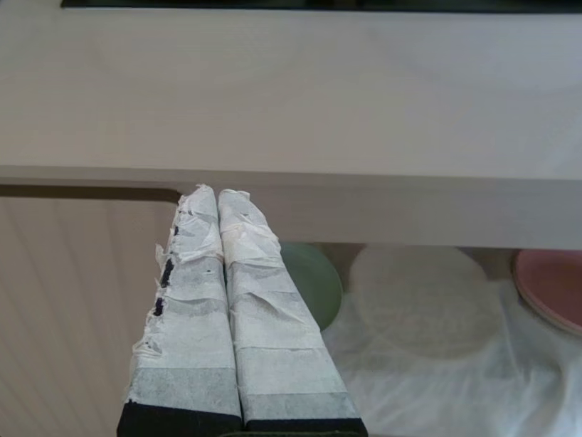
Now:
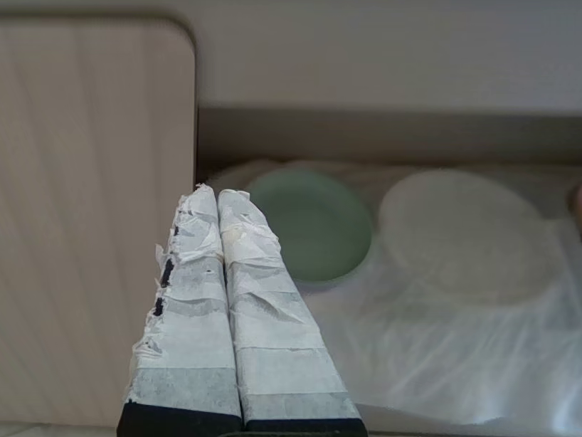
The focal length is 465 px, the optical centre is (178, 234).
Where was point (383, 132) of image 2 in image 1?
hidden
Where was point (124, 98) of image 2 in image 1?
[139, 242]
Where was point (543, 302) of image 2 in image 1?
[484, 355]
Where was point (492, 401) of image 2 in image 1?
[446, 435]
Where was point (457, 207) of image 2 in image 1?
[416, 267]
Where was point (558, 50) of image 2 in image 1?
[446, 218]
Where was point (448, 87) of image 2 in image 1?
[375, 234]
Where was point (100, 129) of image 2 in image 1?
[121, 258]
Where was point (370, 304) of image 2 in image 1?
[339, 356]
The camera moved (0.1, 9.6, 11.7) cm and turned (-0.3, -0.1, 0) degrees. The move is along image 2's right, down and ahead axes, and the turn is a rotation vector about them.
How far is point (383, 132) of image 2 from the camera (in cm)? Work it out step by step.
In image 1: hidden, so can't triangulate
Depth ≈ 76.3 cm
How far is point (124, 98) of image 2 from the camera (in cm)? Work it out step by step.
In image 1: (139, 242)
Lens distortion: small
Without the rotation = (139, 242) rotated by (0.3, 0.1, 0) degrees = (140, 240)
Parallax in y = 240 - 98 = 142 px
Pixels from centre = 240 - 234 = 6 px
Depth = (focal length · move down - pixels from centre · move ahead) / parallax = (465 · 9.6 - 6 · 11.7) / 142 = (4464 - 70.2) / 142 = 4393.8 / 142 = 30.9 cm
